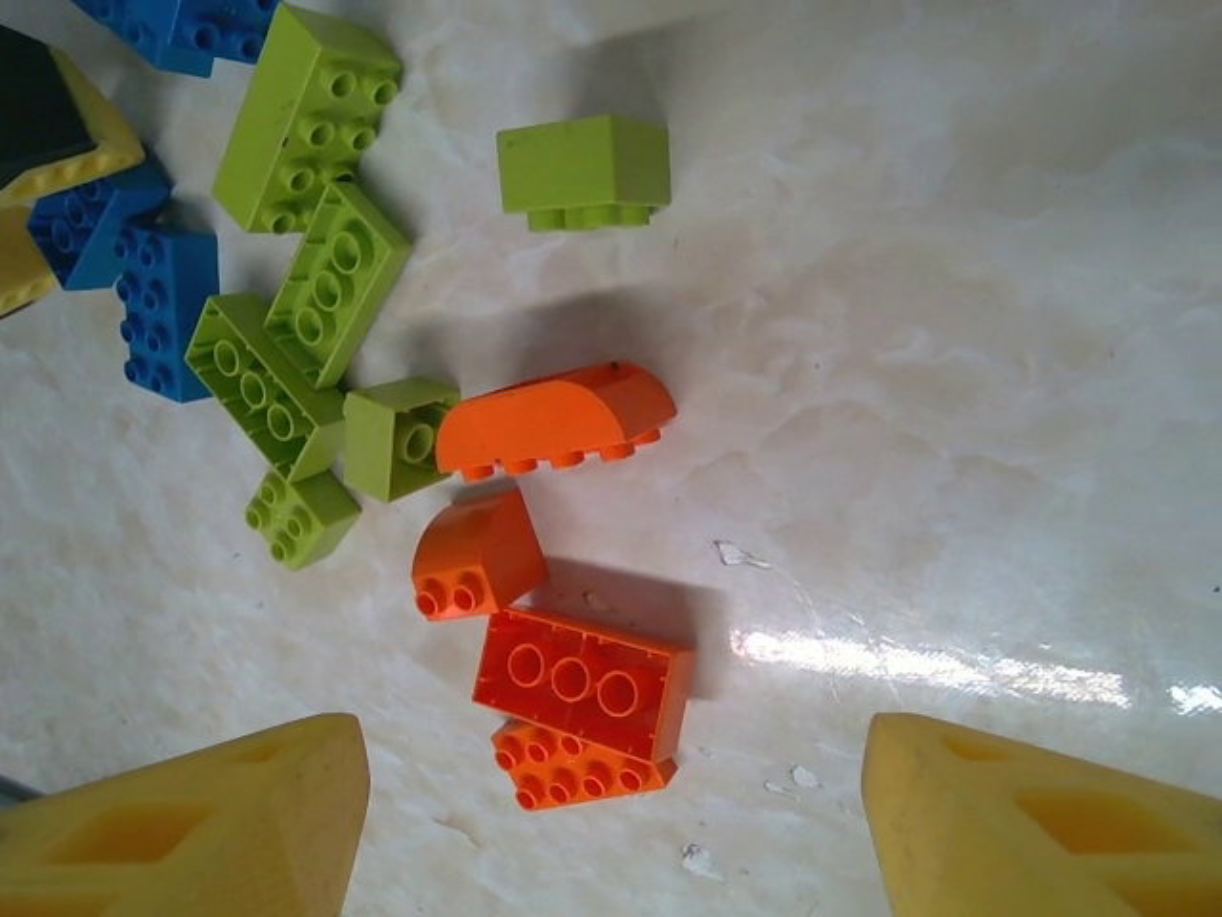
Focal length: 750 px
A bar sliding in from the right side of the image would reach which one last, the green brick @ (325,81) or the orange lego @ (608,409)?
Answer:
the green brick
If the green brick @ (325,81) is the target, which direction of camera turn would correct the aim, right or left?
Answer:
left
